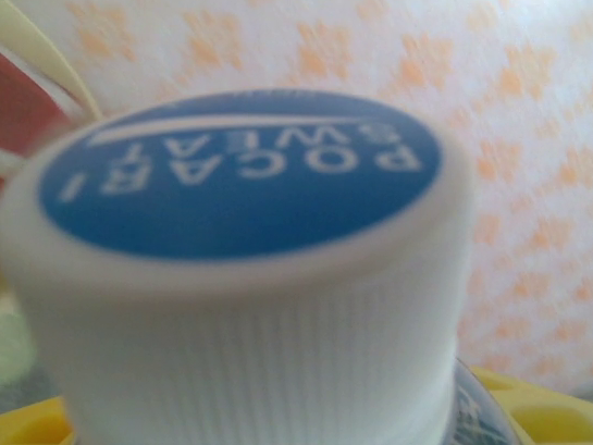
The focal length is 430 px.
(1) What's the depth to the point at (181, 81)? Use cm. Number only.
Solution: 38.8
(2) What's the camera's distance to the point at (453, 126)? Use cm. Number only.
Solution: 42.7
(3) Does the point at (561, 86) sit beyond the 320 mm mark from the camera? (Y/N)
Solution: Y.
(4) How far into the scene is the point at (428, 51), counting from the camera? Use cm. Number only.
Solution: 38.0
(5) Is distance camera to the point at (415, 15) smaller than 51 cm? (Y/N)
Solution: Y.
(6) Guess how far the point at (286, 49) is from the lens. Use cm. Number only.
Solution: 37.4
